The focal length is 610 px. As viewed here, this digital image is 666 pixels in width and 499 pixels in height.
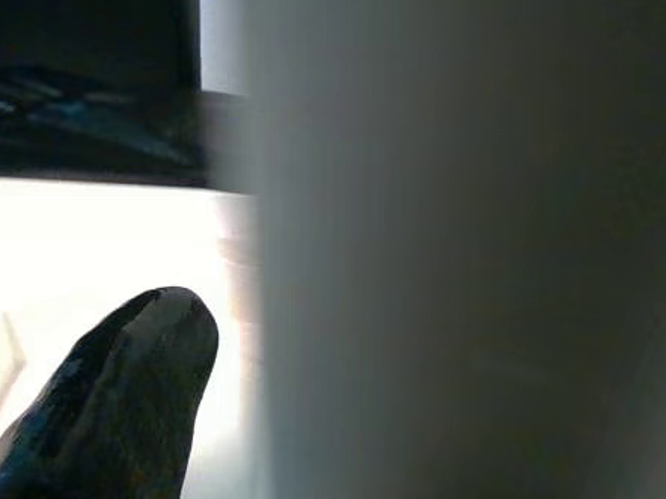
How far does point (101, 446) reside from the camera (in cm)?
6.7

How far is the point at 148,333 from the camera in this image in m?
0.083

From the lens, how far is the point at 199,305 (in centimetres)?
10.3

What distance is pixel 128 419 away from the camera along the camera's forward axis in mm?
73

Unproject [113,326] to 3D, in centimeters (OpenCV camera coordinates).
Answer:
(-3.0, 1.0, 8.4)

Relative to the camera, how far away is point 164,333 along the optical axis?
86mm

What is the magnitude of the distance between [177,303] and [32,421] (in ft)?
0.104

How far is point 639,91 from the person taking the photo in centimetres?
17.4

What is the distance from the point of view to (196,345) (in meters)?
0.095

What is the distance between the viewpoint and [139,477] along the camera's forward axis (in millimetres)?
74

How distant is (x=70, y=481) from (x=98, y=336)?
22 mm

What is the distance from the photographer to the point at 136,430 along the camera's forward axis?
7.4cm

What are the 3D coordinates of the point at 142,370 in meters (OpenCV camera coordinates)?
(-0.024, 0.015, 0.078)

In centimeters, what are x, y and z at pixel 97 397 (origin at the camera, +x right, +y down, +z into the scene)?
(-2.7, 1.7, 7.0)
